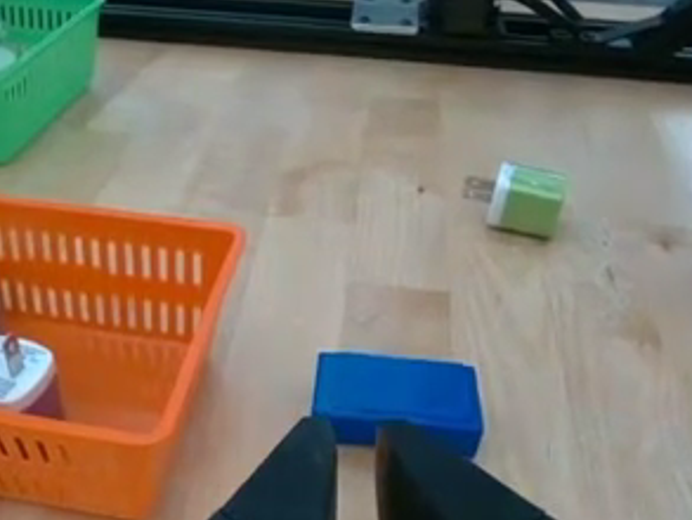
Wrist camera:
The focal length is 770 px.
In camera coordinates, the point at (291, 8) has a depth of 0.615 m.
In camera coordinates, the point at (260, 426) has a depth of 0.284 m.
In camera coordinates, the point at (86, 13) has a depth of 0.473 m.
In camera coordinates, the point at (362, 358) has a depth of 0.295 m.
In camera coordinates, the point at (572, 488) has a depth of 0.274 m.
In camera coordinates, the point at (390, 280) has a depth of 0.366 m.
